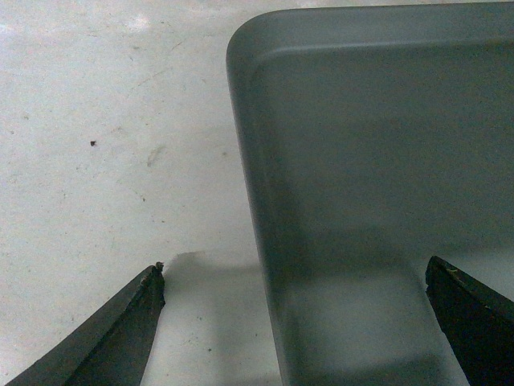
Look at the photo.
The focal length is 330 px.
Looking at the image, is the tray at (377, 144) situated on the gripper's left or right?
right
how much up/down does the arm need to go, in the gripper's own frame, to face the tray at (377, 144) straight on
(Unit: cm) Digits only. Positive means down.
-2.0
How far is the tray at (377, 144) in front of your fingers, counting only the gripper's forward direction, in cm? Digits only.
5.6
